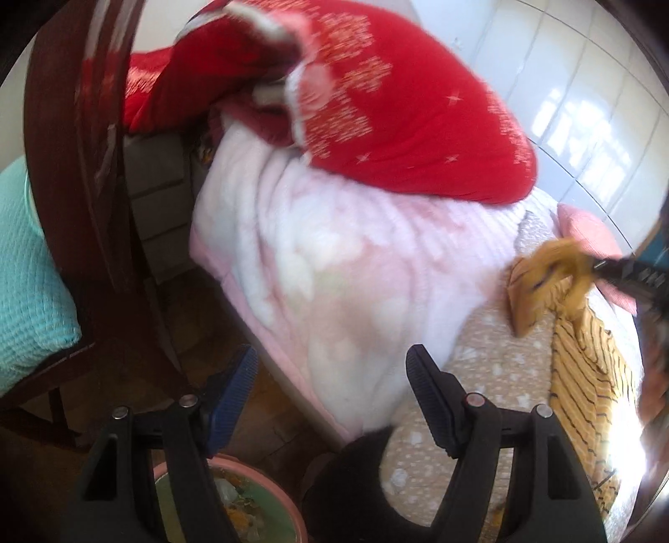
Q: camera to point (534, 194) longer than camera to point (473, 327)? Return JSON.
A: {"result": true}
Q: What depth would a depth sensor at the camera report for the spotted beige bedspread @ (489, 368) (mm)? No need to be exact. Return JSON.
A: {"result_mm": 204}
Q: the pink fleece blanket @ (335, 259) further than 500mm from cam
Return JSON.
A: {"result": false}
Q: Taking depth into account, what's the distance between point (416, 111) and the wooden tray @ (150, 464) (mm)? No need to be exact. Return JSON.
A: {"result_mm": null}
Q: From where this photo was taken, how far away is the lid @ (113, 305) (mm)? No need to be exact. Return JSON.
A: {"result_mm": null}
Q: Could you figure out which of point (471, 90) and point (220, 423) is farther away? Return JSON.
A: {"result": "point (471, 90)"}
